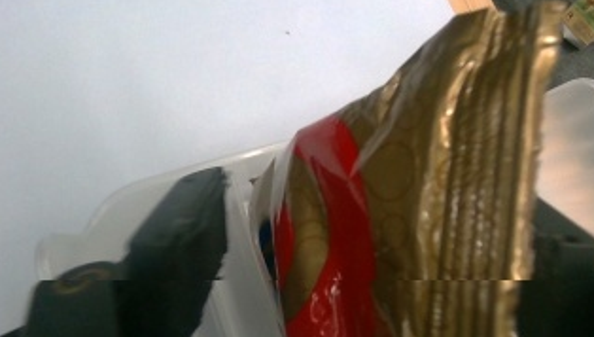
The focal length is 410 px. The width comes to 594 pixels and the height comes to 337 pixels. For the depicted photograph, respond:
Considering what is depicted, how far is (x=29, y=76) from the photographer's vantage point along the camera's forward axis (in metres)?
0.225

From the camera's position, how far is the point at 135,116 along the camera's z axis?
230mm

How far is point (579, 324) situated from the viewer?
0.069 m

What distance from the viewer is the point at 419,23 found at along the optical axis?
11.49 inches

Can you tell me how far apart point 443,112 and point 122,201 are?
20.2 centimetres

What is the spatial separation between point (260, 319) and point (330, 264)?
0.167m

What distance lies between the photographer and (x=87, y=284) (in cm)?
6.7

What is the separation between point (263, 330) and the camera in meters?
0.210

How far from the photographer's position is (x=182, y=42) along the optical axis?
249 mm

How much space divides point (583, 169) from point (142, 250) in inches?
8.50

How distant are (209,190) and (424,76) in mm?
56

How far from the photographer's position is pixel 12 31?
0.755 feet

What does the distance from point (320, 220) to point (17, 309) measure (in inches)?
7.72

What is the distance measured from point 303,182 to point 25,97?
0.224m

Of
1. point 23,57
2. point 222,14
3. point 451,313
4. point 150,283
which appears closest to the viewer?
point 451,313

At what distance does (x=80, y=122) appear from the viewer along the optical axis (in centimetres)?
22.3

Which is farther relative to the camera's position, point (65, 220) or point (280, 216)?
point (65, 220)

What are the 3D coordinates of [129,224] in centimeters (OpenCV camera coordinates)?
(-8.6, 2.9, 21.2)

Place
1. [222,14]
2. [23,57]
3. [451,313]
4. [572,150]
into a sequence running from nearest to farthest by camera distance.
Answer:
[451,313], [572,150], [23,57], [222,14]

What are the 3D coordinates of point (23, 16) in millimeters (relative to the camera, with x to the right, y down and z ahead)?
(-153, -85, 234)

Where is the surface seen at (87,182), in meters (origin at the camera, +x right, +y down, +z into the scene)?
(-0.108, 0.007, 0.215)

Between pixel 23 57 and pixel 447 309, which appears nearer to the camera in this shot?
pixel 447 309

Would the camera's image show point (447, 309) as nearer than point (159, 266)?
Yes
